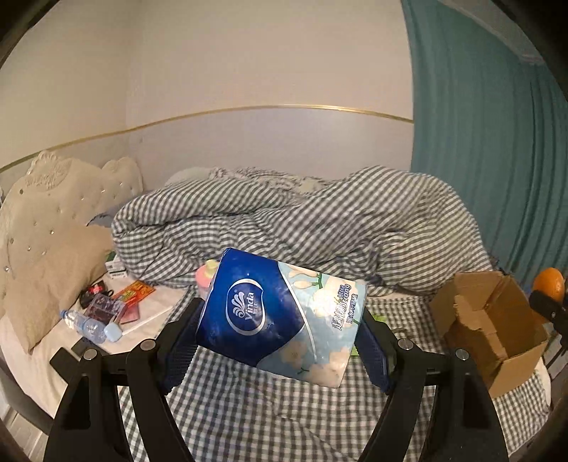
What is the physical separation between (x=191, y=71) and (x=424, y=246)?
162.1 centimetres

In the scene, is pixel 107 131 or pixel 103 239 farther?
pixel 107 131

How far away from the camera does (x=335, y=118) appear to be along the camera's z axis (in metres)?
1.133

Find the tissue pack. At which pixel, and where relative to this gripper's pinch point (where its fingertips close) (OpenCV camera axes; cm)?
[280,315], offset (0.3, -0.4, -4.0)

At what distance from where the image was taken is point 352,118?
1.113m

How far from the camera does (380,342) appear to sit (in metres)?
0.071

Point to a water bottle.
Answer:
(89, 325)

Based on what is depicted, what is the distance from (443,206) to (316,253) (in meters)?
0.465

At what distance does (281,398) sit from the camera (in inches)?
13.49

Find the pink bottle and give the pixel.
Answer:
[206, 275]

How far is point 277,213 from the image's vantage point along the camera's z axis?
1.861 ft

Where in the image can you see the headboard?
[53, 199]

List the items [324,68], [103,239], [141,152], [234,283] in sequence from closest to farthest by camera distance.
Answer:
[234,283]
[103,239]
[324,68]
[141,152]

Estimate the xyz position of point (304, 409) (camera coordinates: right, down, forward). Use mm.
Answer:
(53, 306, 318)

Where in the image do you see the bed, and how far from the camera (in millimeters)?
(249, 419), 296 millimeters

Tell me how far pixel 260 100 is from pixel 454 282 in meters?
1.333

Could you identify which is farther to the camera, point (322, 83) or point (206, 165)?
point (206, 165)

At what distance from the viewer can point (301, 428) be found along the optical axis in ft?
0.918

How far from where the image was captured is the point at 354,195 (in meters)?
0.499

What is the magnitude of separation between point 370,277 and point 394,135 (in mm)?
1050

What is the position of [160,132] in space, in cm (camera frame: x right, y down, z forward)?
(-83.3, -80.4, 128.0)

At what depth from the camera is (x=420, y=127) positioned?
1075mm
